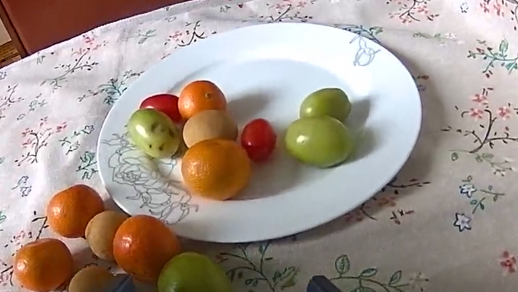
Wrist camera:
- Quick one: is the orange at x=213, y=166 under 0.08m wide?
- Yes
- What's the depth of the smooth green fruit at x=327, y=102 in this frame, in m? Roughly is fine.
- Roughly 0.23m
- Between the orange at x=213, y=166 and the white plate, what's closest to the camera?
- The orange
